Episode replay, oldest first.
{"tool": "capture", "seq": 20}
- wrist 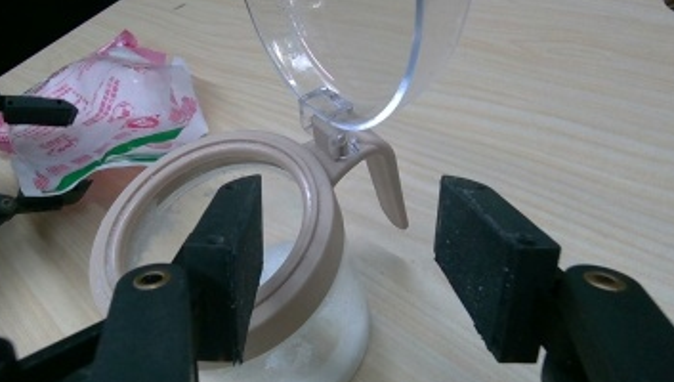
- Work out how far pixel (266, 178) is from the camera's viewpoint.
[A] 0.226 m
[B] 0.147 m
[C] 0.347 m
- [B] 0.147 m
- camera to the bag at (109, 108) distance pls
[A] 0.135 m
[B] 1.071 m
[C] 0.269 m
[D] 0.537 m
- [C] 0.269 m
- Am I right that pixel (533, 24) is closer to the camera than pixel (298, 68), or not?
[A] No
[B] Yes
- [A] No
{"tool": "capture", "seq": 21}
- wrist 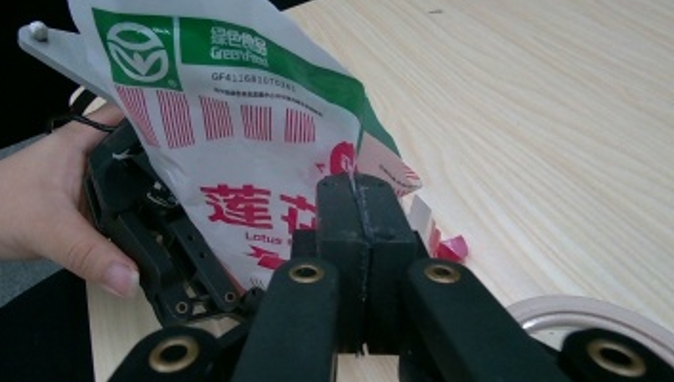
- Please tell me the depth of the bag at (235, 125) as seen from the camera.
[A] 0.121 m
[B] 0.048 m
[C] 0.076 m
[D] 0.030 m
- [A] 0.121 m
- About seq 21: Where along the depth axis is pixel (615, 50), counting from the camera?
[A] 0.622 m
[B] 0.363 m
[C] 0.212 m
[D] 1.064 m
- [B] 0.363 m
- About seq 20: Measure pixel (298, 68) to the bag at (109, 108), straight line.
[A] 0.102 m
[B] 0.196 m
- [B] 0.196 m
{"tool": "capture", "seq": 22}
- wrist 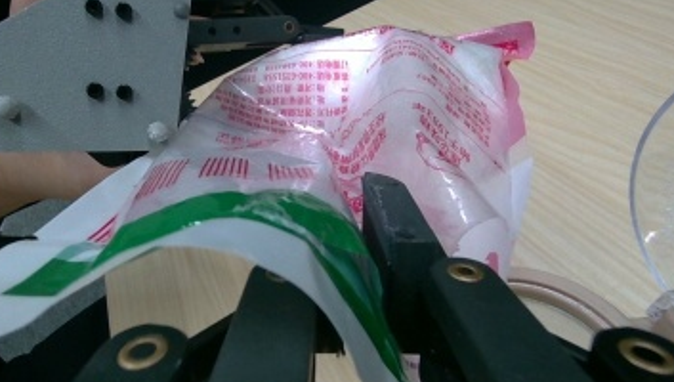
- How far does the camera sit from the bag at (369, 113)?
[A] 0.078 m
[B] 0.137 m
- [B] 0.137 m
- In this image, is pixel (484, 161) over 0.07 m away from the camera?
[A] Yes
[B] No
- [A] Yes
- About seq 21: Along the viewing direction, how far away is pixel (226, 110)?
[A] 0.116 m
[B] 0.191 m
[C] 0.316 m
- [A] 0.116 m
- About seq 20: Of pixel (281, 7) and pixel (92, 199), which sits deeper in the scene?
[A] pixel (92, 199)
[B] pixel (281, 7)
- [A] pixel (92, 199)
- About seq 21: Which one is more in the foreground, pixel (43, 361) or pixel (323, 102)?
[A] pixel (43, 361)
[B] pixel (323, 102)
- [B] pixel (323, 102)
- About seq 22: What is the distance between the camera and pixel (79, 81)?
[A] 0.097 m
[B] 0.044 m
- [A] 0.097 m
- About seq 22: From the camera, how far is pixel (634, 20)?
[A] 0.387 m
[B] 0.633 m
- [A] 0.387 m
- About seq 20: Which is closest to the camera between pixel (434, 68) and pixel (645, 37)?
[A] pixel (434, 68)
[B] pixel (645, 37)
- [A] pixel (434, 68)
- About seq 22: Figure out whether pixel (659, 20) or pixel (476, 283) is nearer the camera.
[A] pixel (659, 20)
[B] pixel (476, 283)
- [B] pixel (476, 283)
